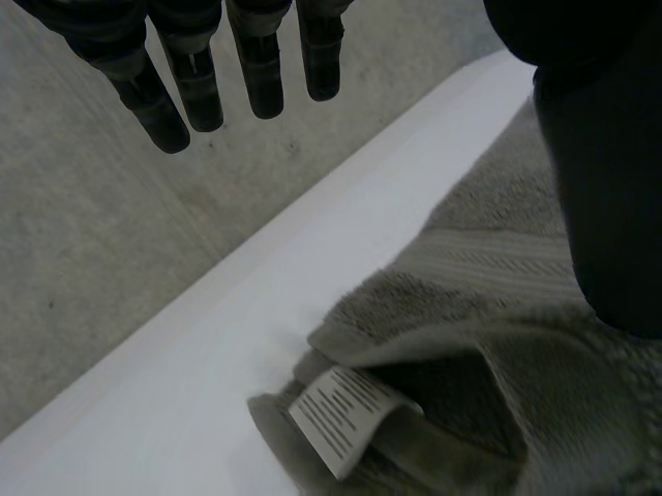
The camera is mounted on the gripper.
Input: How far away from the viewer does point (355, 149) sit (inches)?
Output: Close to 29.6in.
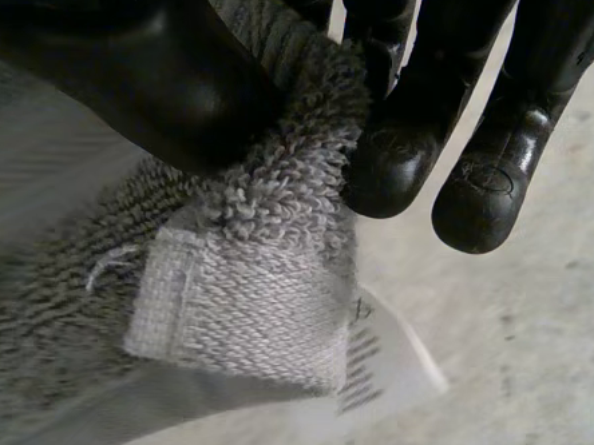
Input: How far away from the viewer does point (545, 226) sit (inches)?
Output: Close to 25.7in.
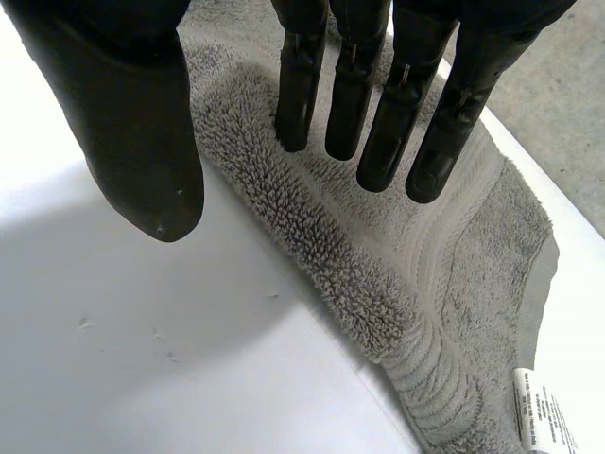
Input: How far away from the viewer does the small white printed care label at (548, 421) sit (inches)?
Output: Close to 6.4in.
